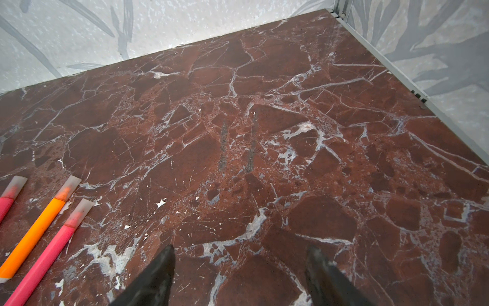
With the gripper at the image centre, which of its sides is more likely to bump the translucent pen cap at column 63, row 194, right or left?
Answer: left
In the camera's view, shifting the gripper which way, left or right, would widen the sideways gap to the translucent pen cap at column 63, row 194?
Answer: right
